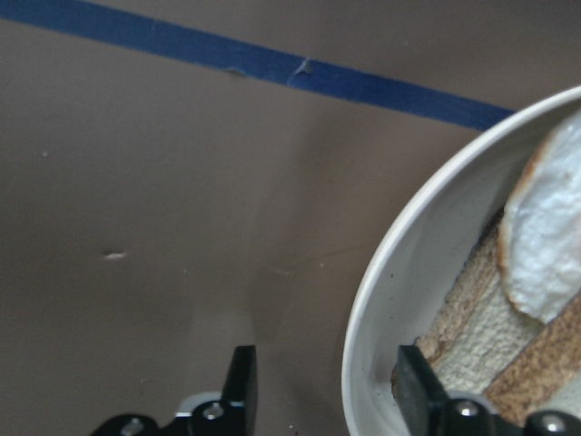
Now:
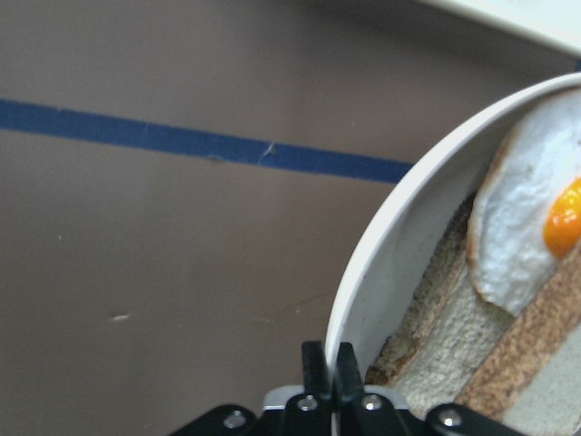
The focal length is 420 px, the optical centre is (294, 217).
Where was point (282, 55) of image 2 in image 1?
out of view
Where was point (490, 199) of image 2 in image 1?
moved
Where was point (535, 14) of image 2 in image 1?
out of view
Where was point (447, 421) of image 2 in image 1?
on the gripper
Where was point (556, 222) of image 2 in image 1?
out of view
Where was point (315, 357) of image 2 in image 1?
on the gripper
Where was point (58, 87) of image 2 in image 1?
out of view
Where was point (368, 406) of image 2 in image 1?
on the gripper
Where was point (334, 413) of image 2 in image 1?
on the gripper
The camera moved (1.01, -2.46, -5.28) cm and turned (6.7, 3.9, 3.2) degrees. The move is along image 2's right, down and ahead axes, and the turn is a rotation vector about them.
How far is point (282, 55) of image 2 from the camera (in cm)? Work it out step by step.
In image 1: out of view, so can't triangulate
Depth ≈ 18.2 cm
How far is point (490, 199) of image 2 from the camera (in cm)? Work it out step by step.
In image 1: it moved, so can't triangulate
Depth ≈ 15.1 cm
